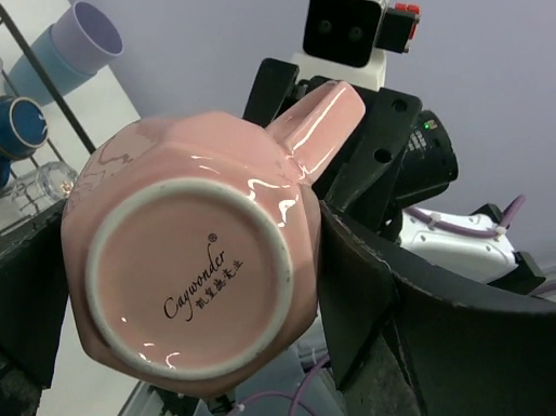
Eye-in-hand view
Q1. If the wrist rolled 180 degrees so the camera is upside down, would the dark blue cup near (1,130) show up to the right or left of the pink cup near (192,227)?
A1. right

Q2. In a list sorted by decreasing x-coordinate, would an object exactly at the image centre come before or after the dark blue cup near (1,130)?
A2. before

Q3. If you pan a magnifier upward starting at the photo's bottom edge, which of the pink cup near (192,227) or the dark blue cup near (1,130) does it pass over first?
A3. the pink cup

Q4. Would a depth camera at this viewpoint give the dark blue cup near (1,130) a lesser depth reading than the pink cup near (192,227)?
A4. no

